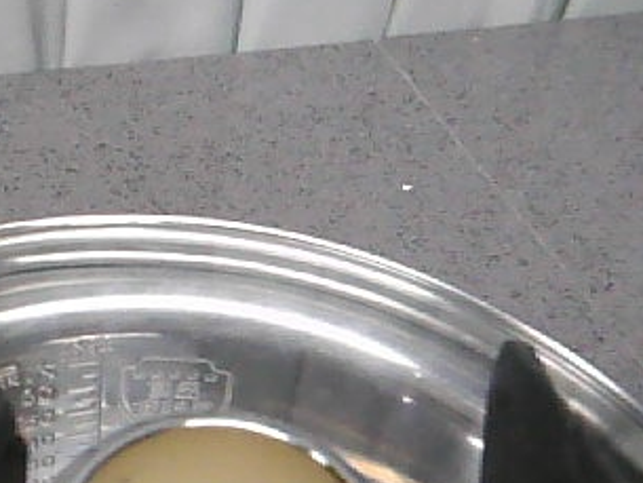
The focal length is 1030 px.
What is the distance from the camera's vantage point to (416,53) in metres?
0.588

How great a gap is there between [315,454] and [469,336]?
0.364ft

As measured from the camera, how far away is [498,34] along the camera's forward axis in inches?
24.50

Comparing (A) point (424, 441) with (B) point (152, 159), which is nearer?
(A) point (424, 441)

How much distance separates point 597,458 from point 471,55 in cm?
52.1

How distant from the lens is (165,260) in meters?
0.237

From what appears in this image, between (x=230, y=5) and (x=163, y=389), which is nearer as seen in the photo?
(x=163, y=389)

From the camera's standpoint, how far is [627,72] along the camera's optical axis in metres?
0.614

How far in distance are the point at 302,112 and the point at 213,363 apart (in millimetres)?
299

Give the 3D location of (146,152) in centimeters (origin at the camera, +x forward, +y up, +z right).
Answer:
(47.8, 4.1, -8.2)

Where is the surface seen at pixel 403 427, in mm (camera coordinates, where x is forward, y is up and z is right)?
(235, -42, 19)

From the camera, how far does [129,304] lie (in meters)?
0.234

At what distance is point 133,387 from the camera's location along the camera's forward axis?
0.782 ft

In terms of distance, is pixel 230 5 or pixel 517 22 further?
pixel 517 22

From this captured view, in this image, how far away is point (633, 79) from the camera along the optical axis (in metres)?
0.609

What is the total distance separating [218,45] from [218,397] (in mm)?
344

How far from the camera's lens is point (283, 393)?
9.50 inches

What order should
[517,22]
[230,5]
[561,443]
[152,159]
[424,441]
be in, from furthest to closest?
[517,22]
[230,5]
[152,159]
[424,441]
[561,443]

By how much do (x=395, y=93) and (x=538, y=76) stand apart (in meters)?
0.093

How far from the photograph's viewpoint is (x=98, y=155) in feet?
1.542

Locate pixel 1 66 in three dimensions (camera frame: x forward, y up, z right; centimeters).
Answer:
(49.9, 8.5, -15.6)

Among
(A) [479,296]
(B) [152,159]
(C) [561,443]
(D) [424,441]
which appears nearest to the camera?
(C) [561,443]

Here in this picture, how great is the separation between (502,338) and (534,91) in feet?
1.232
